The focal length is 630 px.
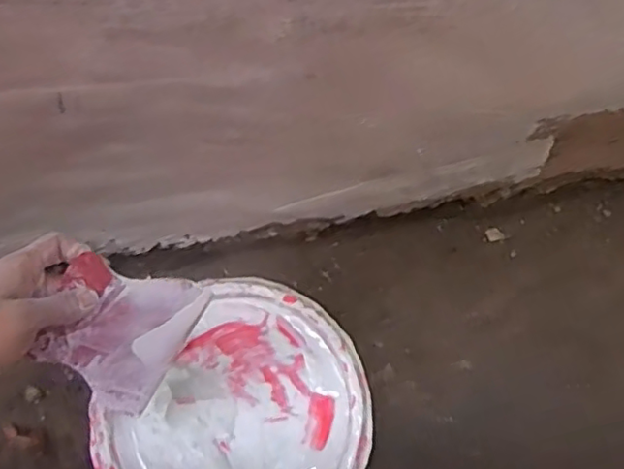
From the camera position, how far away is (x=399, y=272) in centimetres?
82.7

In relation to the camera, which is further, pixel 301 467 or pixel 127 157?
pixel 301 467

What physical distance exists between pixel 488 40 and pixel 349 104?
122 millimetres

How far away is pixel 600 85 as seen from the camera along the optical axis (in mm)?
594

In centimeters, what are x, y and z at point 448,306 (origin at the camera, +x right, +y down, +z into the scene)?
(17.6, 9.3, 81.6)

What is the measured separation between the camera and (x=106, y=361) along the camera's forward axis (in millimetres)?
523

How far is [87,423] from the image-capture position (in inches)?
28.46

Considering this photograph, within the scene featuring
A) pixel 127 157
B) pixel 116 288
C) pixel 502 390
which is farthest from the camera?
pixel 502 390

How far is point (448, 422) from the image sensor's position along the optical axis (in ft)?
2.515

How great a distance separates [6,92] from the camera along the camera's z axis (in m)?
0.447

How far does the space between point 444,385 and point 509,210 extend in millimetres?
254

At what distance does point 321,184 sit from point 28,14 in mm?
354

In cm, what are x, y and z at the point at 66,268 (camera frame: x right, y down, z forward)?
(-19.2, 2.7, 49.4)

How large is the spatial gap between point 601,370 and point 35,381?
27.33 inches

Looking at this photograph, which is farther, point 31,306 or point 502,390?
point 502,390

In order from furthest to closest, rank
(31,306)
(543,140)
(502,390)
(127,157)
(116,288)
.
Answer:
(502,390)
(543,140)
(127,157)
(116,288)
(31,306)

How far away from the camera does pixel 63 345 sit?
20.06 inches

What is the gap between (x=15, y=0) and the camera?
371mm

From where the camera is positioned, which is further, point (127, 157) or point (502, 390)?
point (502, 390)

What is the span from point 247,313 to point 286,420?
0.440 ft

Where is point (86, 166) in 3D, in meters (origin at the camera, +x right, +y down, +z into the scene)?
(-0.201, -0.061, 0.563)

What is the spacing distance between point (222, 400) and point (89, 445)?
0.510ft

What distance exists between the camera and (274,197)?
68.2 cm
